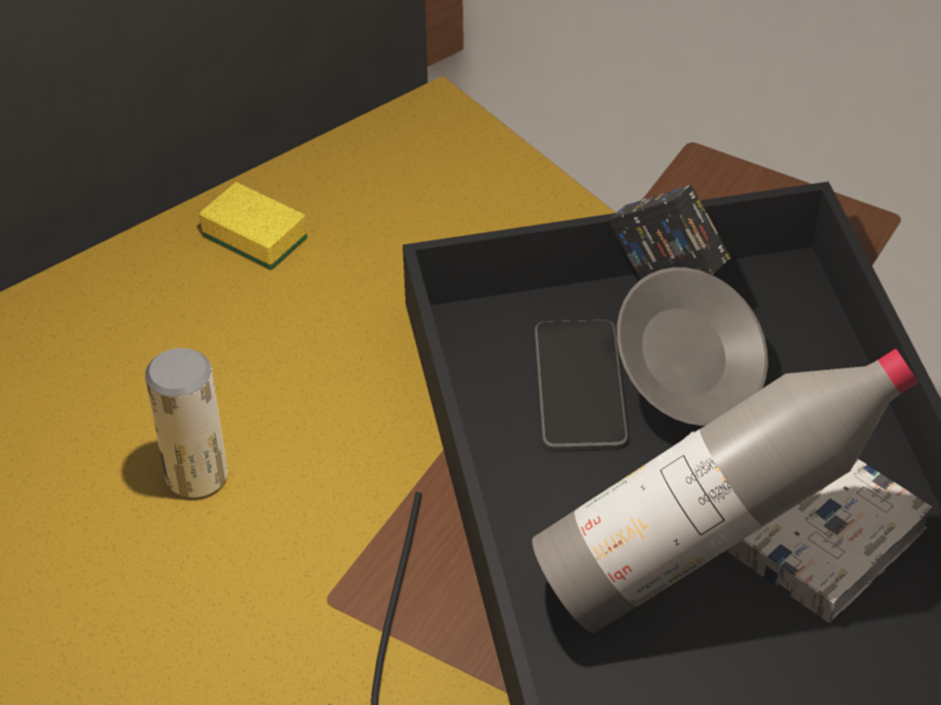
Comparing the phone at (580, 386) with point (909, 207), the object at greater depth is point (909, 207).
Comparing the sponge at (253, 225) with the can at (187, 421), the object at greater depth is the sponge.
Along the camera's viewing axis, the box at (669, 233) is 5.4 ft out.
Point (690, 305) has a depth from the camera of 5.4 ft.
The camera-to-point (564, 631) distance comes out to 4.9 ft.
